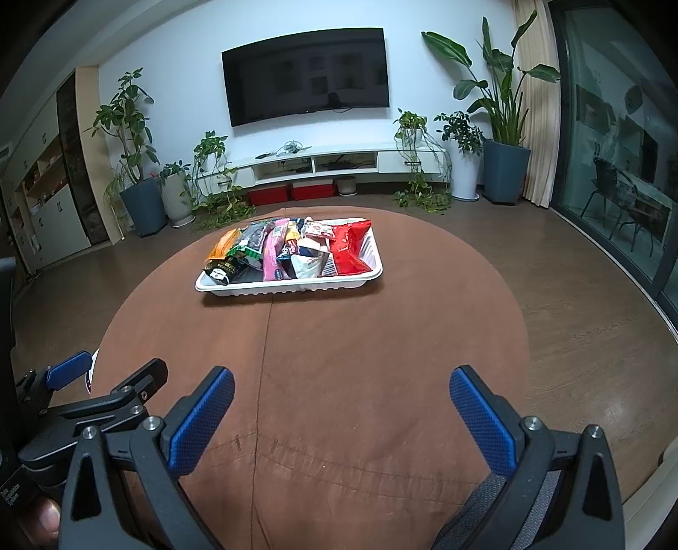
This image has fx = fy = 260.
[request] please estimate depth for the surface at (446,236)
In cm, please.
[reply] 46.5 centimetres
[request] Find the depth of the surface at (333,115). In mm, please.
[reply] 1875 millimetres
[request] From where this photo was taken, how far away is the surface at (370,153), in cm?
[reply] 193.7 centimetres
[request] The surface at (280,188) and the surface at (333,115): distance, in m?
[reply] 0.759 metres
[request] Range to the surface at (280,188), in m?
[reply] 2.019 metres
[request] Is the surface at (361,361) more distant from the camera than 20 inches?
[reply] nope
